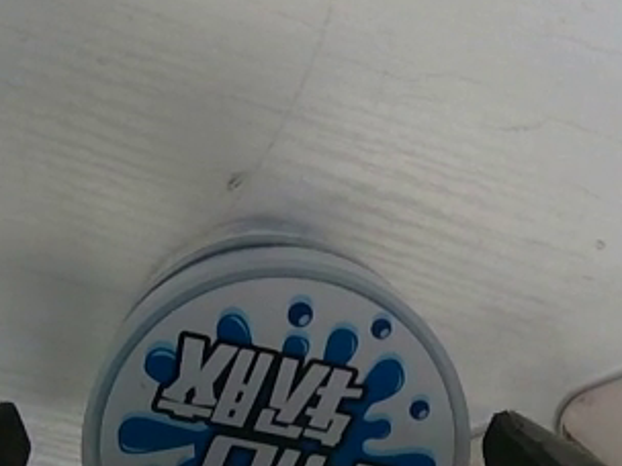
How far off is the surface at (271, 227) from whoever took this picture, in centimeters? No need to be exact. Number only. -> 19
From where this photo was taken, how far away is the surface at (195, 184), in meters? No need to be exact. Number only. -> 0.19
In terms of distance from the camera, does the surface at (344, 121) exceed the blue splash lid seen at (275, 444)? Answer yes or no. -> yes
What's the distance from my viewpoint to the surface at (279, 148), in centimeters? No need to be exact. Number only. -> 19
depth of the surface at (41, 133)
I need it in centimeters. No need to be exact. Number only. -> 19
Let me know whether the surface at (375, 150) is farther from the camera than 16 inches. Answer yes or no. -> no
